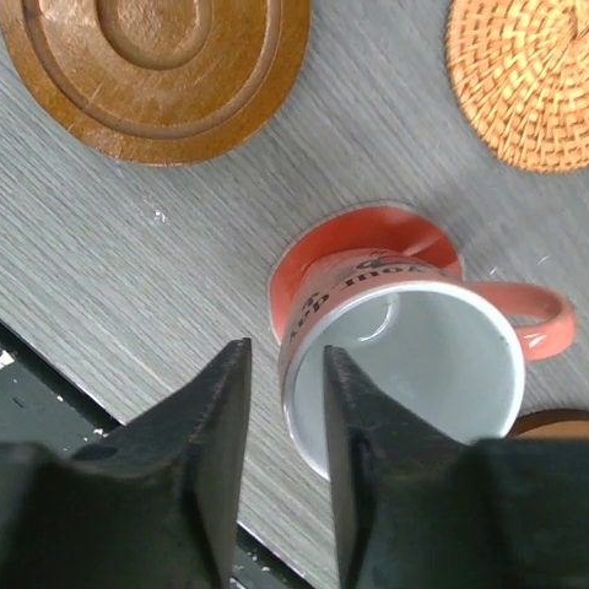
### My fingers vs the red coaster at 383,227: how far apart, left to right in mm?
40 millimeters to the right.

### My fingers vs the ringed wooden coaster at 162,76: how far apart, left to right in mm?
45 millimeters to the left.

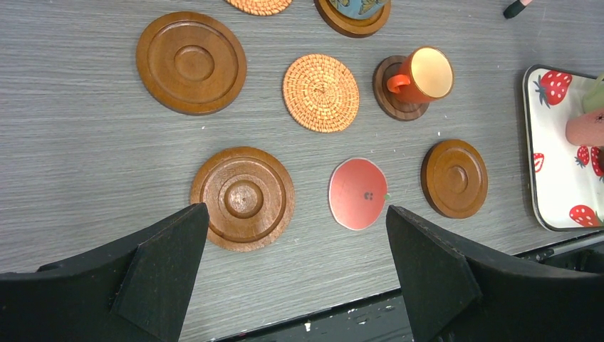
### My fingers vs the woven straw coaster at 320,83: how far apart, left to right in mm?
26 millimeters to the right.

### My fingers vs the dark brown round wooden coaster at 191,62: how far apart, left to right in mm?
111 millimeters to the left.

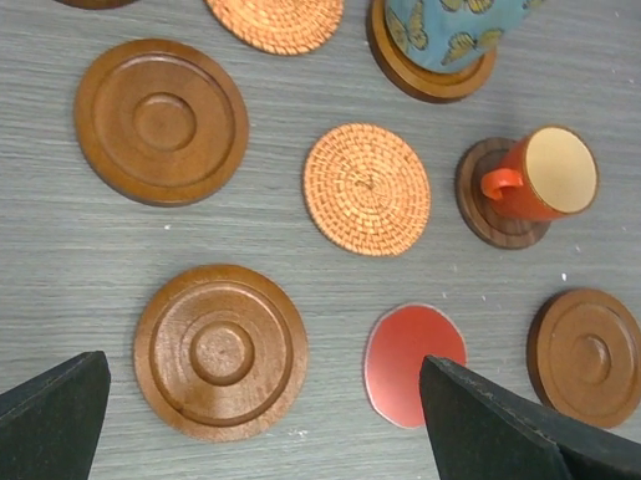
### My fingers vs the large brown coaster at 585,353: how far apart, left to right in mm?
247 millimeters to the right.

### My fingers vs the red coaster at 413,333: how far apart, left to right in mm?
104 millimeters to the right.

